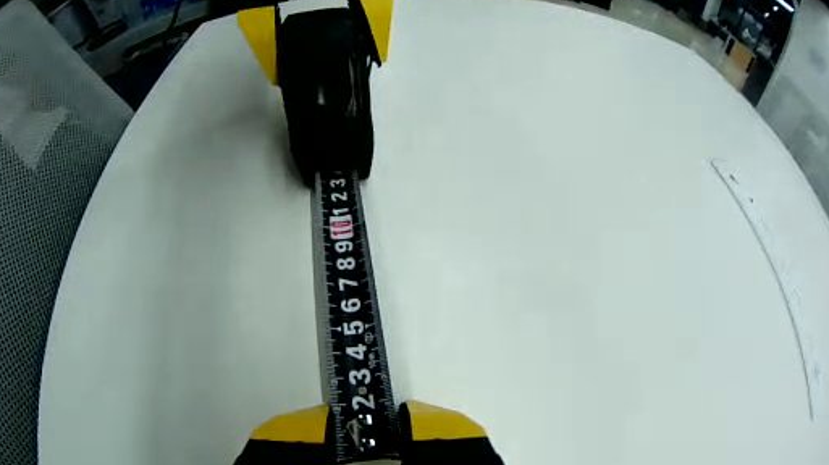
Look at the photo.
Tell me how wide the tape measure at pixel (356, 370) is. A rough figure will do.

Around 2 centimeters, I'd say.

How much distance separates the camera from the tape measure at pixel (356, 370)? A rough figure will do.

Approximately 12 centimeters.

